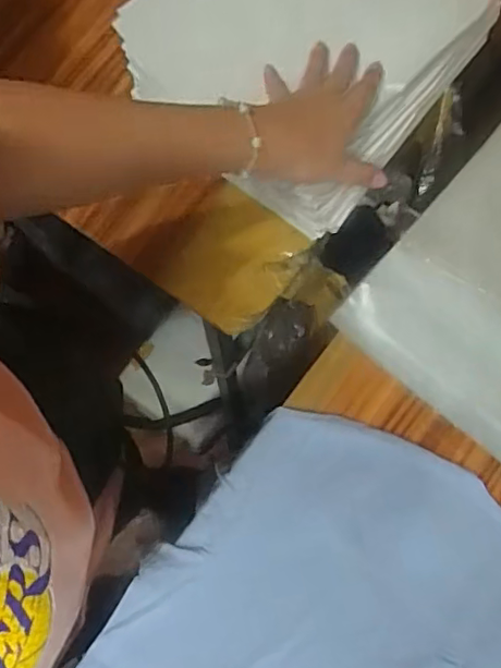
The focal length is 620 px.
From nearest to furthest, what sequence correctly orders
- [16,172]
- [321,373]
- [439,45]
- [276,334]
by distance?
[16,172], [321,373], [439,45], [276,334]

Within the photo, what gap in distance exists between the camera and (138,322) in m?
1.35

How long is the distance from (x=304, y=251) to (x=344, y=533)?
0.797 feet

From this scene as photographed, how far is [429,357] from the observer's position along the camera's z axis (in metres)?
0.52

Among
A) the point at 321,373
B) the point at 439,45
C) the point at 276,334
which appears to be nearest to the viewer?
the point at 321,373

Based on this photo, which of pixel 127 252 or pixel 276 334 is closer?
pixel 127 252

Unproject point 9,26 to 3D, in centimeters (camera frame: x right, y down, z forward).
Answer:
(-23.9, -29.7, 67.2)

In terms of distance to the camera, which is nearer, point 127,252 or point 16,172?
point 16,172

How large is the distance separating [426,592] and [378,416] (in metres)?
0.14

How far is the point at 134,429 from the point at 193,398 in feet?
0.48

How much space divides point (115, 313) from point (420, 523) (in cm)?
98.9

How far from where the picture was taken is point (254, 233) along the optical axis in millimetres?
558

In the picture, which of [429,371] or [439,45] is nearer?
[429,371]

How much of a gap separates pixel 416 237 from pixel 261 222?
13.5 centimetres

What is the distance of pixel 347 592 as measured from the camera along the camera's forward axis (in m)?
0.45

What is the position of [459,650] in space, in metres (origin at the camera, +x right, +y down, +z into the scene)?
(0.162, 0.246, 0.442)

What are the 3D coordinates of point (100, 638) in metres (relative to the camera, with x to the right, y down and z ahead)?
(-0.114, 0.233, 0.442)

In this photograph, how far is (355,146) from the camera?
1.753 ft

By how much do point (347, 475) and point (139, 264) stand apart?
0.26 m

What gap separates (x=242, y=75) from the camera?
22.51 inches

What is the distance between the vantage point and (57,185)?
40.5cm

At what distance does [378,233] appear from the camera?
2.248ft

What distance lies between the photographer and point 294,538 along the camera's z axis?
46.4 centimetres
